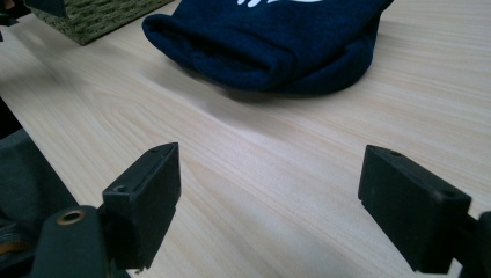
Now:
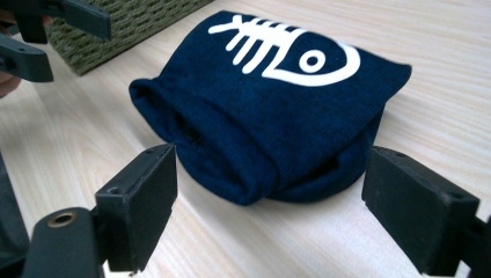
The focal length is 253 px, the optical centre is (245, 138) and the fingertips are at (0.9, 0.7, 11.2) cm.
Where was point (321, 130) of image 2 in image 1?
[327, 28]
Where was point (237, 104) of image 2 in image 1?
[249, 19]
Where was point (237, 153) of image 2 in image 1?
[255, 46]
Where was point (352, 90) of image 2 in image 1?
out of view
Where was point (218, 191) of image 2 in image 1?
[238, 81]
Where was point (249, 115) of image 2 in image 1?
[261, 22]
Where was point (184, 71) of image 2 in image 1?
[192, 14]
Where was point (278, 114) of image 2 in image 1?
[288, 18]
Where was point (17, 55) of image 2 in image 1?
out of view
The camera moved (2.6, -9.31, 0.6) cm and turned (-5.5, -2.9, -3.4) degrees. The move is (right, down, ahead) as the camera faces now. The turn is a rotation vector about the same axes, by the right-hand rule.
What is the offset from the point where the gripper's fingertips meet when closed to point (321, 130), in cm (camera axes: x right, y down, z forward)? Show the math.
Same point in image 1: (327, 28)
Lens distortion: small
Without the rotation = (327, 28) rotated by (5.5, 2.9, 3.4) degrees = (353, 1)
Parallax in y = 1 - 130 = -129 px
Pixels from centre = 1 - 138 = -137 px
Depth = (focal length * move down - pixels from centre * move ahead) / parallax = (253 * (-9.31) - (-137) * 0.6) / (-129) = (-2355.43 - (-82.2)) / (-129) = -2273.23 / (-129) = 17.6 cm
Right of the camera = (x - centre x) * depth / focal length = (321 - 245) * 17.6 / 253 = 5.3 cm
Down from the camera = (y - centre y) * depth / focal length = (130 - 138) * 17.6 / 253 = -0.6 cm
Offset = (right, down, depth) - fingertips = (5.3, -0.6, 17.6) - (0.9, 0.7, 11.2) = (4.4, -1.3, 6.4) cm
Between the fingers? no
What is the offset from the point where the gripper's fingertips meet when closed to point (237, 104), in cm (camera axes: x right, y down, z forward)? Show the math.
Same point in image 1: (249, 19)
Lens distortion: small
Without the rotation = (249, 19) rotated by (5.5, 2.9, 3.4) degrees = (271, -12)
Parallax in y = -12 - 104 = -116 px
Pixels from centre = -12 - 138 = -150 px
Depth = (focal length * move down - pixels from centre * move ahead) / parallax = (253 * (-9.31) - (-150) * 0.6) / (-116) = (-2355.43 - (-90)) / (-116) = -2265.43 / (-116) = 19.5 cm
Right of the camera = (x - centre x) * depth / focal length = (237 - 245) * 19.5 / 253 = -0.6 cm
Down from the camera = (y - centre y) * depth / focal length = (104 - 138) * 19.5 / 253 = -2.6 cm
Offset = (right, down, depth) - fingertips = (-0.6, -2.6, 19.5) - (0.9, 0.7, 11.2) = (-1.5, -3.3, 8.3) cm
Between the fingers? no
